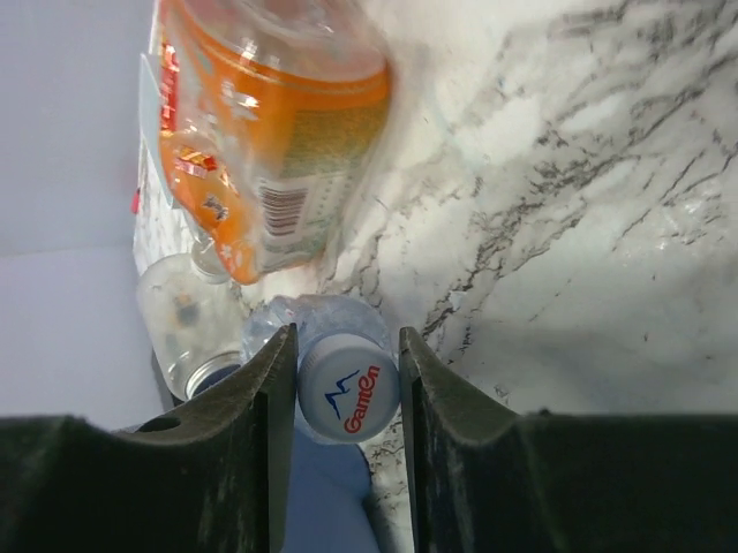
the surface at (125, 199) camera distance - 77 cm.
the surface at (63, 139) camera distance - 60 cm.
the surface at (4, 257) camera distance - 78 cm.
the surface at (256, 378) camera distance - 10 cm.
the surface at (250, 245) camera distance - 23 cm.
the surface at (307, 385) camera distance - 13 cm.
